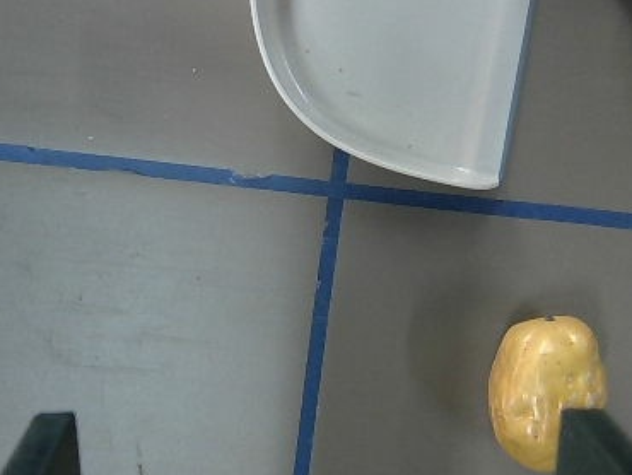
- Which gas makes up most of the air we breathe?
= Nitrogen
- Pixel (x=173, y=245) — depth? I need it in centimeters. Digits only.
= 48.8
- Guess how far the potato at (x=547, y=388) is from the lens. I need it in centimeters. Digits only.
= 44.8
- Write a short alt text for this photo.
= A gripper's view of a grey surface marked with blue lines, with a yellowish lumpy object and part of a pale dish.
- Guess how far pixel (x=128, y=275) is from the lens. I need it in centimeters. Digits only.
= 48.9
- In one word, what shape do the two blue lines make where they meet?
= Cross
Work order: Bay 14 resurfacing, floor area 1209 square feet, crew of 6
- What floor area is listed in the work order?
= The listed floor area is 1209 square feet.
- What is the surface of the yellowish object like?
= It is shiny and lumpy, with small dents in it.
